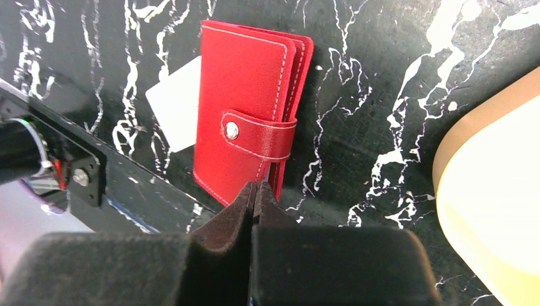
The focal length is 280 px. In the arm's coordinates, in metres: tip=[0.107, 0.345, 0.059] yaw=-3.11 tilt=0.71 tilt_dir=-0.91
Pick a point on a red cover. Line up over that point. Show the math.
Red cover: pixel (255, 58)
Going straight down, the gripper lands at: (288, 163)
Gap right in the picture ≈ -0.005 m
Gap up in the picture ≈ 0.066 m
Picture right, in the arm's axes = (cos(yaw), sin(yaw)) = (cos(-3.11), sin(-3.11)) = (-1.000, -0.032)
Picture up, in the arm's axes = (-sin(yaw), cos(yaw)) = (0.032, -1.000)
Move = gap right * picture right + gap up * picture up = -0.005 * (-1.000, -0.032) + 0.066 * (0.032, -1.000) = (0.007, -0.066) m
New position = tip + move = (0.107, 0.345) + (0.007, -0.066) = (0.114, 0.279) m
Distance to move = sqrt(0.007^2 + (-0.066)^2) = 0.066 m
Lined up before moving (within 0.02 m)? 0.066 >= 0.02, so no
